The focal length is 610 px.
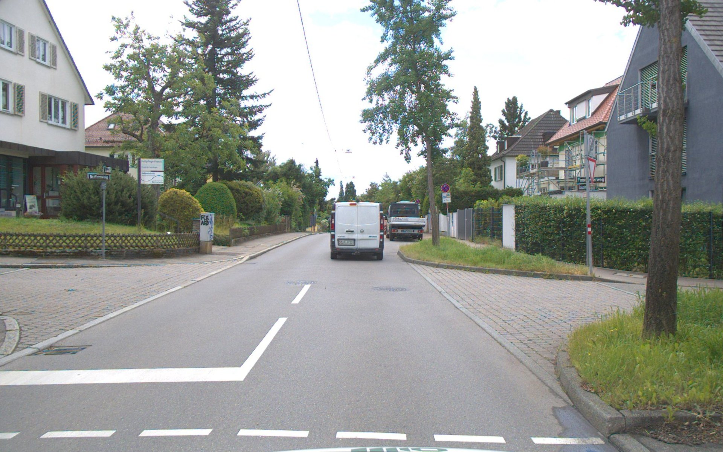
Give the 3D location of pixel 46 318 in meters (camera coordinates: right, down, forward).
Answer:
(-4.65, 1.33, 8.81)

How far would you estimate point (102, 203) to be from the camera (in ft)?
70.9

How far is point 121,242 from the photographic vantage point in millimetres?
19071

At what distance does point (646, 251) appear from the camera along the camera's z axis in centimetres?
1748

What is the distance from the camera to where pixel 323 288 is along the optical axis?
1261 cm

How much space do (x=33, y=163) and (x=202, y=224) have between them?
40.8 feet

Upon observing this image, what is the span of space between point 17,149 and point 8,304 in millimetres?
18867

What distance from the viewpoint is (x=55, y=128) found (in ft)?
103

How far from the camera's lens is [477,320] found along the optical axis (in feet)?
29.6

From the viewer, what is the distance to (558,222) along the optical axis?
19732 mm

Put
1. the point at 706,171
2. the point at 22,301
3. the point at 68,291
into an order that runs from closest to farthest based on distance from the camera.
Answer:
1. the point at 22,301
2. the point at 68,291
3. the point at 706,171

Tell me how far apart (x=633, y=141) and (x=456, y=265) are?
54.9 ft

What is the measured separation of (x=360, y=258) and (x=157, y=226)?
8.18 m

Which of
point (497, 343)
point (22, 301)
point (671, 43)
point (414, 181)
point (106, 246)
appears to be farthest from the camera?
point (414, 181)

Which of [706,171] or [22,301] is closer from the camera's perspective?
[22,301]

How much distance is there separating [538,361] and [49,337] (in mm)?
5958

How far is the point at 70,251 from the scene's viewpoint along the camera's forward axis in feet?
59.5

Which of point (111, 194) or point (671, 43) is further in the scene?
point (111, 194)

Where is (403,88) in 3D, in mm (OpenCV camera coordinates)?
(1276, -4567, 21769)

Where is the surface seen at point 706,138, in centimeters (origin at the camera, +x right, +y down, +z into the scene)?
(1320, -311, 2366)

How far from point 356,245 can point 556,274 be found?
6.77 metres

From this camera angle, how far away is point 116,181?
22028 mm

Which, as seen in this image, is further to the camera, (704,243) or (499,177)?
(499,177)
